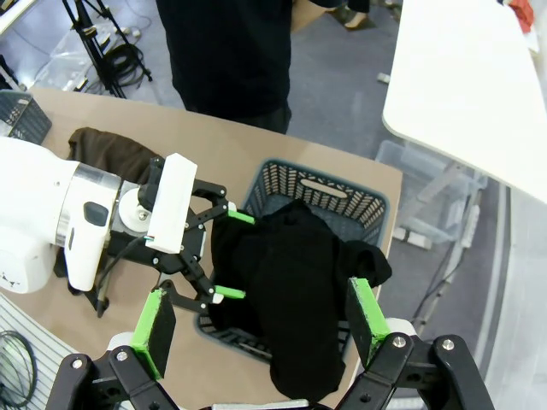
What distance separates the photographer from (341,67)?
6.235 ft

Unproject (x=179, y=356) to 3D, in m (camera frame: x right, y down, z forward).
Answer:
(-0.174, 0.269, 0.518)

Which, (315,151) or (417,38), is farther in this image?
(417,38)

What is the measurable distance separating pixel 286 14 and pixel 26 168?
0.601 metres

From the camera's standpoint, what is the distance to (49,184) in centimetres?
22.6

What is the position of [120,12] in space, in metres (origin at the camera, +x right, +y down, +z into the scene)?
(-1.421, -1.856, 2.224)

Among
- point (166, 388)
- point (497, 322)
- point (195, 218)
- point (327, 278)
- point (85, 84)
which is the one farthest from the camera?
point (85, 84)

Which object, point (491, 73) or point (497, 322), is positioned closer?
point (491, 73)

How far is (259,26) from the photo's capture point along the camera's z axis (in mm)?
576

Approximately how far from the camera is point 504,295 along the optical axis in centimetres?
129.5

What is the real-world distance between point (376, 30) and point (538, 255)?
6.405 feet

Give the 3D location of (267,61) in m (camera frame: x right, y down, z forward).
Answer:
(-0.013, -0.348, 0.668)

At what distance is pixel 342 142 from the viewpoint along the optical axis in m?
1.693

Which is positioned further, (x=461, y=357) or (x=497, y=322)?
(x=497, y=322)

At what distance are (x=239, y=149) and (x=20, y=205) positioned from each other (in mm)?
490

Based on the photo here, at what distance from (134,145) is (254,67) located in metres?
0.324

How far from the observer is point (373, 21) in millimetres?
2095

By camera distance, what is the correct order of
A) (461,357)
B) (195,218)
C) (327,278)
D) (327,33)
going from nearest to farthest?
(461,357) < (195,218) < (327,278) < (327,33)

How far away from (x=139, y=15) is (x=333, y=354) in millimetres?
2902

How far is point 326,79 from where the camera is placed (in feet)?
6.104

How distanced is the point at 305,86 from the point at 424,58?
113.7cm

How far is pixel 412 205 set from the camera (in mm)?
1180

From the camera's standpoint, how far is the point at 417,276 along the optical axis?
1.452m
